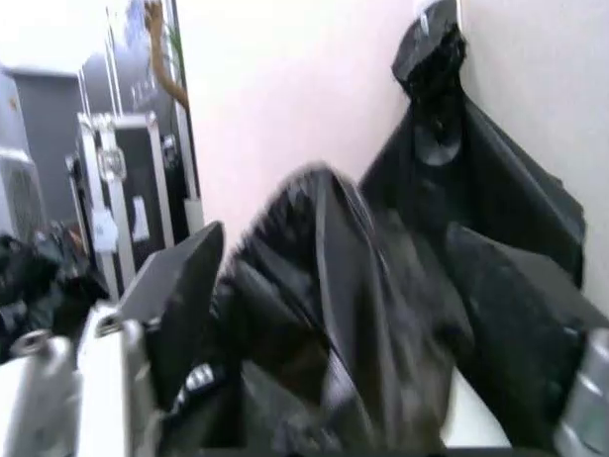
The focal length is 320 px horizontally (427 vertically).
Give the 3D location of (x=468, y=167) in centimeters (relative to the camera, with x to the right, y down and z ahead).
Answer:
(17.2, -4.8, 33.7)

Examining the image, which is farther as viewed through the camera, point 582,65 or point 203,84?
point 203,84

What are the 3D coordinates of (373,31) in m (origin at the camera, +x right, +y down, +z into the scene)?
(0.091, -0.195, 0.424)

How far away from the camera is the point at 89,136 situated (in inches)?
39.24

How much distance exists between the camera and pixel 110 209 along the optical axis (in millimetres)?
1040

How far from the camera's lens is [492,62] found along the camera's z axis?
33.6cm

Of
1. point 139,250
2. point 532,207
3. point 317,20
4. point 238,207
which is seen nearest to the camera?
point 532,207

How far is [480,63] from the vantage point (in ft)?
1.128

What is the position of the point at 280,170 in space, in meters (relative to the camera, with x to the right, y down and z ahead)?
(-0.043, -0.079, 0.584)

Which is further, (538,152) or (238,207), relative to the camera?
(238,207)

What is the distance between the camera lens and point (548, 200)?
0.267 meters

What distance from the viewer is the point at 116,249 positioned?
1.057 metres

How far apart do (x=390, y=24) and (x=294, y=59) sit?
17.4cm

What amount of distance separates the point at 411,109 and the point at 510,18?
0.111m

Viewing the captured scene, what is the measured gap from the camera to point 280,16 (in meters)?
0.535

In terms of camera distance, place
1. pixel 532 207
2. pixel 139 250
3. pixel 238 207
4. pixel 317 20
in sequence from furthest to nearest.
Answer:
pixel 139 250, pixel 238 207, pixel 317 20, pixel 532 207

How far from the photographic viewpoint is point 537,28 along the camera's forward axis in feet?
1.007

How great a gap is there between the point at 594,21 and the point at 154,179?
1158mm

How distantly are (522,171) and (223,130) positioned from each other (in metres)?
0.563

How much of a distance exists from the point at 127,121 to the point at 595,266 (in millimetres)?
1195

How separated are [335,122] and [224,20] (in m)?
0.320

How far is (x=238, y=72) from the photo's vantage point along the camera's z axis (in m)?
0.632

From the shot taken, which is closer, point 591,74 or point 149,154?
point 591,74
